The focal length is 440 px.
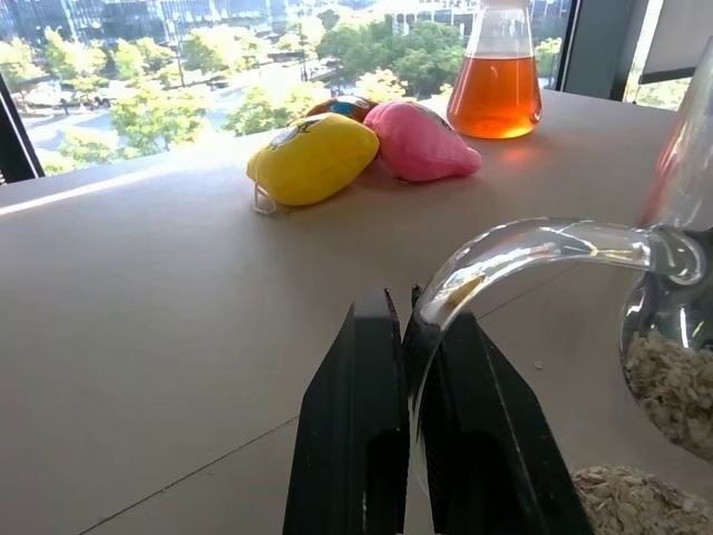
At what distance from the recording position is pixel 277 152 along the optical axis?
1.038 feet

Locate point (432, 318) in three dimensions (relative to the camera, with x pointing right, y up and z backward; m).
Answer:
(0.013, -0.009, -0.080)

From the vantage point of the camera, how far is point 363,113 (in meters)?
0.388

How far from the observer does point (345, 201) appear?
1.112 ft

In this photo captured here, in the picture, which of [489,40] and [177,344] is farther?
[489,40]

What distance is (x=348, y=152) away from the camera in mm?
321

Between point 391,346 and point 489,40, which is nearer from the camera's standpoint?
point 391,346

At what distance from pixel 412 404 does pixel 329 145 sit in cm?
26.6

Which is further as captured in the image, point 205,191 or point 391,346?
point 205,191

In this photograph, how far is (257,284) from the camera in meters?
0.251

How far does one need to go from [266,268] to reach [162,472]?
0.134 m

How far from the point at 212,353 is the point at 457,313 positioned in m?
0.155

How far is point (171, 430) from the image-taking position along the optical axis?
169mm

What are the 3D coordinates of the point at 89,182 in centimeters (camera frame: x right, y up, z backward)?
(-24.6, 7.6, -40.2)

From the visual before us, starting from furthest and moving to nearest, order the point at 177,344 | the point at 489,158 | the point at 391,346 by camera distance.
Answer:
1. the point at 489,158
2. the point at 177,344
3. the point at 391,346

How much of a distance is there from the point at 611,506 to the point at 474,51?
1.354 ft

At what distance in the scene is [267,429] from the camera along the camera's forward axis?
166 millimetres

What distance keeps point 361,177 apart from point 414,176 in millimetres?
50

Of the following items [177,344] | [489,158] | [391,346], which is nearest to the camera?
[391,346]

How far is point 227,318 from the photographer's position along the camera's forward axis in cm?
22.5

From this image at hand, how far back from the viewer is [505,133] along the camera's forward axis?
448 mm

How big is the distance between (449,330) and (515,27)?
1.386ft

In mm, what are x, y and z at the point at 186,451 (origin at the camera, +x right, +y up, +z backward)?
(-63, -68, -160)
